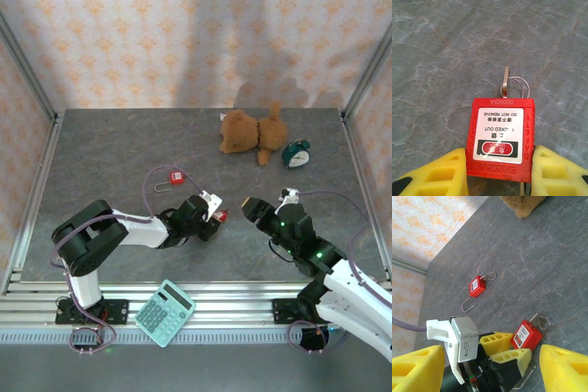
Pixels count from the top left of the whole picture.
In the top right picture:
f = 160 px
Prompt: Let me know whether the point at (435,169) is farther from the camera than 7 in. Reply YES or NO.
Response: NO

Prompt: What is the distance between the camera and the red padlock seen at (501,136)?
Response: Estimated at 3.5 in.

Prompt: Looking at this photo, is the point at (575,6) farther from the camera than the point at (449,97)? Reply YES or NO.
Response: YES

Prompt: How far off is the point at (566,158) from whoever took this picture?
Response: Depth: 4.3 in.

Prompt: What is the Euclidean distance between the red padlock seen at (501,136) and the point at (575,6)?
Response: I get 6.6 in.

Prompt: What's the spatial distance between the point at (443,150) and the point at (435,169)?
Response: Best guess: 1.5 in.

Prompt: What is the depth value of the point at (443,150)?
Response: Maybe 4.3 in.

Prompt: What's the camera depth reading for the point at (542,70)?
Response: 5.3 in, roughly.

